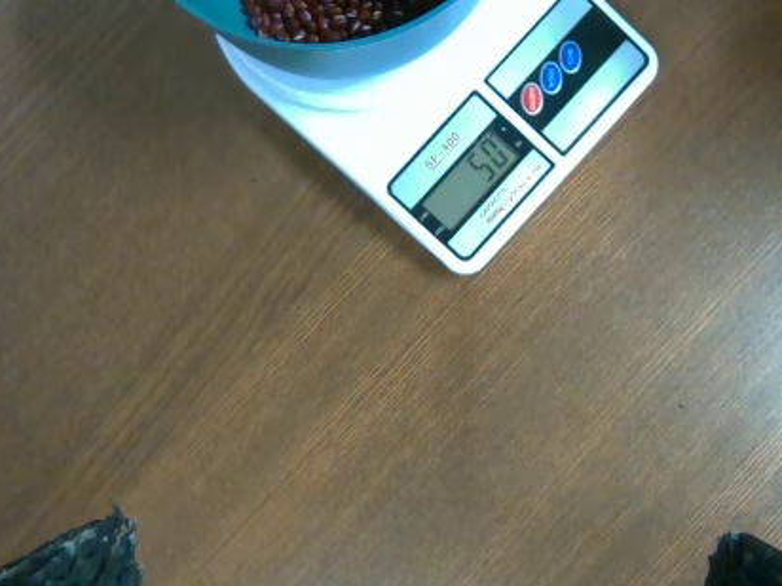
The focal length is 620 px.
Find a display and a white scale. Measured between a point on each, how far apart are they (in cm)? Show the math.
Display: pixel (488, 162), depth ≈ 30.9 cm
White scale: pixel (458, 133), depth ≈ 30.8 cm
Difference across the image ≈ 2.1 cm
Depth difference = 30.9 - 30.8 = 0.1 cm
Distance = sqrt(difference across the image^2 + depth difference^2) = sqrt(2.1^2 + 0.1^2) = 2.1 cm
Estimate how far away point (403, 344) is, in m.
0.324
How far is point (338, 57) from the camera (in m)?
0.244
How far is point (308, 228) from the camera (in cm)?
32.9
